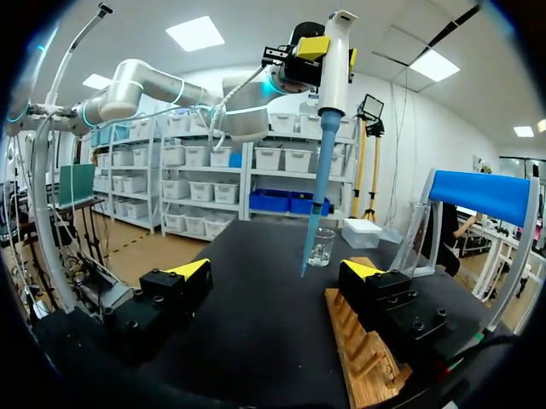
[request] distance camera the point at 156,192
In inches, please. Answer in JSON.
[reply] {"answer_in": 87.0}
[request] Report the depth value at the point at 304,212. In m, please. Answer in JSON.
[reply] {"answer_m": 1.836}
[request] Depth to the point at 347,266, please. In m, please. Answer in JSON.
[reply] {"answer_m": 0.091}
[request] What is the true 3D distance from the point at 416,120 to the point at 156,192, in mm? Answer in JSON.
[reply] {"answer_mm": 4204}
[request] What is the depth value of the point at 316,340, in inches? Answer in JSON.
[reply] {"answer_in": 7.6}
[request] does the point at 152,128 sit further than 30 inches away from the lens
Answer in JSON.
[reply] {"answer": true}
